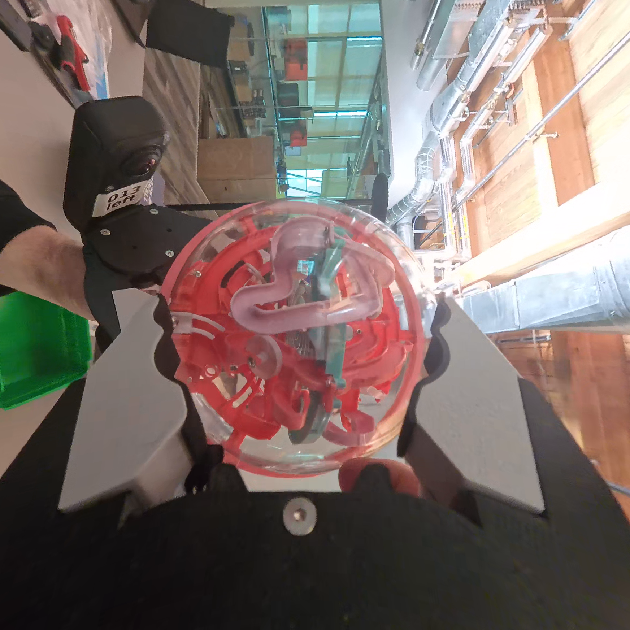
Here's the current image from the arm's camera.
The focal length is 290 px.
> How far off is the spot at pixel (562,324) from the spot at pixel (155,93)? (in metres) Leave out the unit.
3.632
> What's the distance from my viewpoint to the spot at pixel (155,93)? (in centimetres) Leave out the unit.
264.0
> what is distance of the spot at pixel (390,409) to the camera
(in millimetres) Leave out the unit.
137
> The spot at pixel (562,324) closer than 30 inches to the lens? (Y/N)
N
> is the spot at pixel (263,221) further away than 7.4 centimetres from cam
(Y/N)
Y
